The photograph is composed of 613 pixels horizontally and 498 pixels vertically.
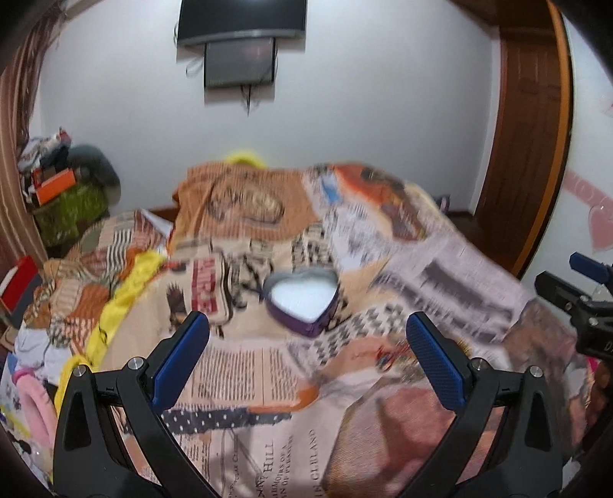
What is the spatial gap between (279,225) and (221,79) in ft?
3.263

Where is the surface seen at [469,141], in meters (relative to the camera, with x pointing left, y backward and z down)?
(-1.377, -1.498, -0.889)

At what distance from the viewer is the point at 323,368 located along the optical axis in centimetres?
21.8

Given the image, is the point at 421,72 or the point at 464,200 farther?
the point at 464,200

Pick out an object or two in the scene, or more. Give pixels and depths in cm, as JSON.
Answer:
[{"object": "patterned bedspread", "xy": [249, 379], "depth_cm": 20.7}, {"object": "purple heart-shaped box", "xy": [304, 301], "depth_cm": 28.8}, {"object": "folded orange blanket", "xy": [237, 203], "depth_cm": 56.8}]

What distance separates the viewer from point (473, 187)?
5.815 feet

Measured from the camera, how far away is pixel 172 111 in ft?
3.423

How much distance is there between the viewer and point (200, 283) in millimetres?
308

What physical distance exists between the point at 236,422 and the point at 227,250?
0.387 metres

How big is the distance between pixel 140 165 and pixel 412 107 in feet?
6.050

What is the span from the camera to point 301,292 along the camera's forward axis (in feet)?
0.988

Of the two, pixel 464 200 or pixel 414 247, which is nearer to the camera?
pixel 414 247

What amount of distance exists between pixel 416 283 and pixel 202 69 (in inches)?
56.70

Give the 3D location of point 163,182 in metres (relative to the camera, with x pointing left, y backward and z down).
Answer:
(0.920, -1.267, -0.409)

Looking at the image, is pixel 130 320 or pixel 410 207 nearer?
pixel 130 320

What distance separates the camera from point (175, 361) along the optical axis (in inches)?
2.86

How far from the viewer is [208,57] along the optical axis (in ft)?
2.843

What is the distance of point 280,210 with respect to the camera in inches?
24.90
